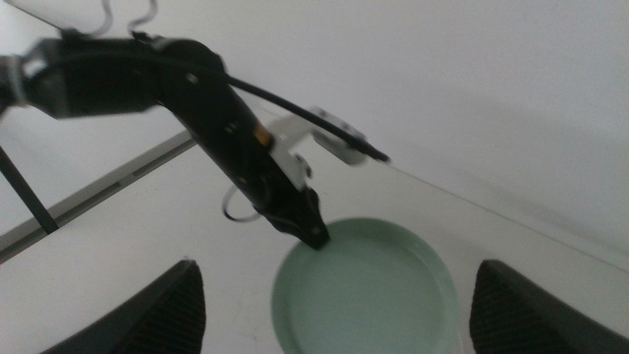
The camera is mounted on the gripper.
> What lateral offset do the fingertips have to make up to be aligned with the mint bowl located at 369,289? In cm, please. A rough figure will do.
5 cm to the right
